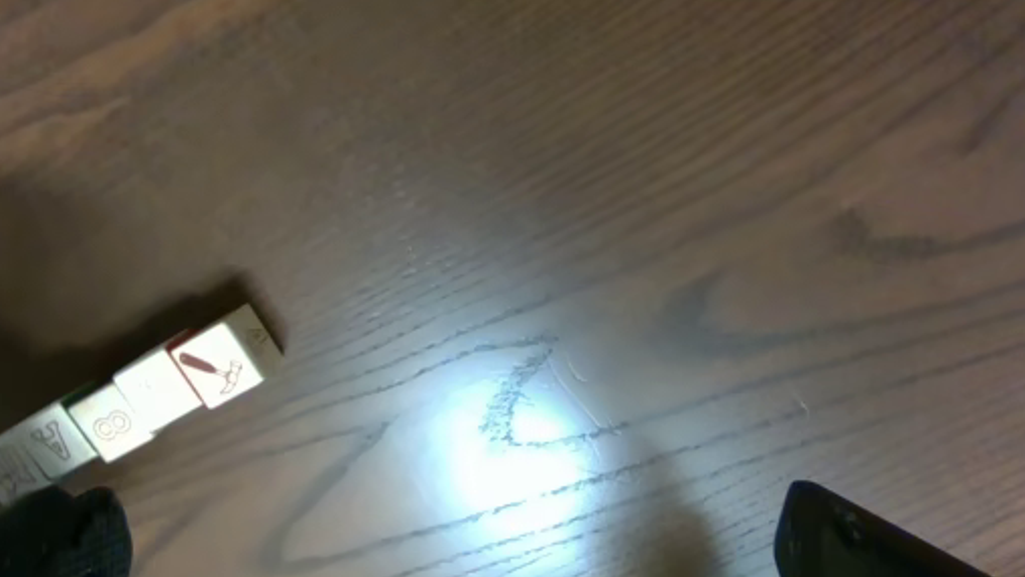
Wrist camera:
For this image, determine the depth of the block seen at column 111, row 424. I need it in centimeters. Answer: 28.7 centimeters
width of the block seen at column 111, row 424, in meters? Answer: 0.030 meters
